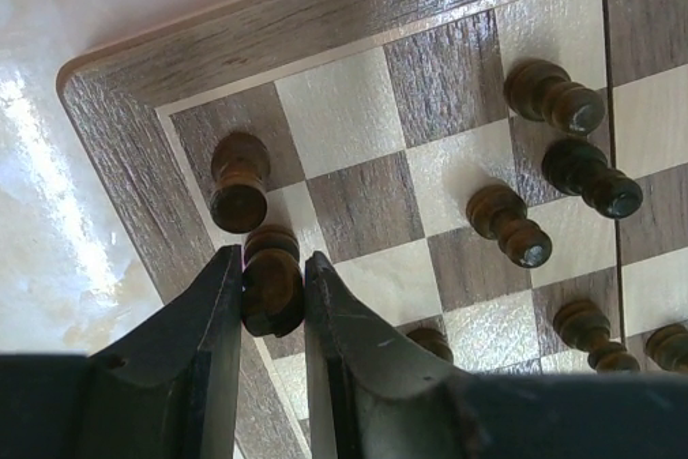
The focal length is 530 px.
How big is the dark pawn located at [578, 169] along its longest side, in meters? Somewhere around 0.028 m.
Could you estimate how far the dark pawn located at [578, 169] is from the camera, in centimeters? Roughly 14.2 cm from the viewpoint.
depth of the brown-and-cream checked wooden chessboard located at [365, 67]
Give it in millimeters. Around 142 mm.
